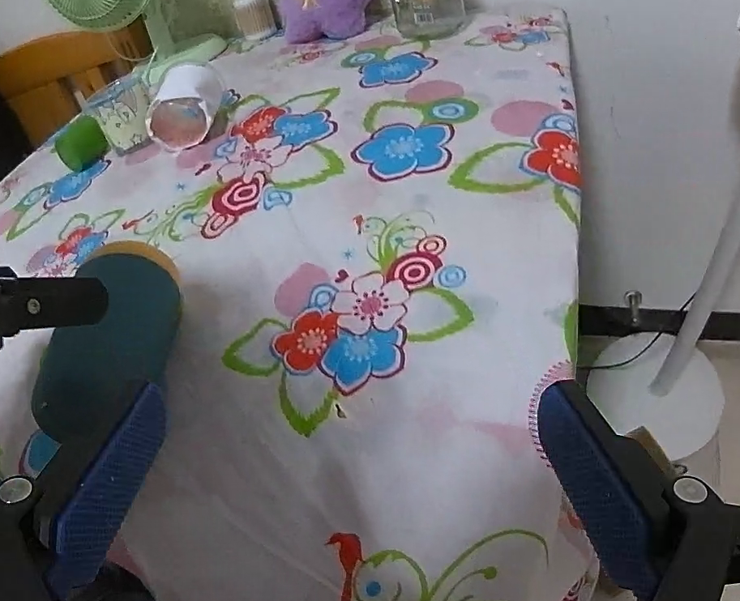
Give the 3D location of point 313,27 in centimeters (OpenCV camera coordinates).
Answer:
(-7.6, -36.9, 60.4)

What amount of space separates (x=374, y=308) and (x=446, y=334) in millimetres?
43

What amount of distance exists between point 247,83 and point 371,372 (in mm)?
464

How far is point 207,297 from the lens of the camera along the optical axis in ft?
0.96

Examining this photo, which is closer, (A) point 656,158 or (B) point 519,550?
(B) point 519,550

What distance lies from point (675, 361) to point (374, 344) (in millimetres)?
808

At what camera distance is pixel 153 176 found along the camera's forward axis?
427 mm

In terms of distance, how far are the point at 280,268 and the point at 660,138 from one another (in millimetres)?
678

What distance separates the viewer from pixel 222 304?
0.29 m

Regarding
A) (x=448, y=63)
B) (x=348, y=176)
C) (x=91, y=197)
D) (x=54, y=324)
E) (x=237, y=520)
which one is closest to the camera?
(x=54, y=324)

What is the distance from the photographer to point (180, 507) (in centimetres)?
19.9

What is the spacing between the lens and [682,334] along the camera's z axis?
0.77 m

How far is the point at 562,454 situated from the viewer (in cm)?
10.1

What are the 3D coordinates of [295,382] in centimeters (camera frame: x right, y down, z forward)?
(-3.6, 4.0, 23.8)

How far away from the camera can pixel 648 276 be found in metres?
0.88

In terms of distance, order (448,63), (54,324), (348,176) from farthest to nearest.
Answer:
(448,63), (348,176), (54,324)

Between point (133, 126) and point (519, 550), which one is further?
point (133, 126)

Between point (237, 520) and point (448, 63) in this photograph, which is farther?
point (448, 63)

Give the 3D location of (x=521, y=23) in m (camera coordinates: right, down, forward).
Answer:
(0.194, -0.340, 0.532)

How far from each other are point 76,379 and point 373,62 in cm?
45.5

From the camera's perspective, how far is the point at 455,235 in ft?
0.94

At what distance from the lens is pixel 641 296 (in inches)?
35.98

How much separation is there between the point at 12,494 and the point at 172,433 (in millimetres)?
171
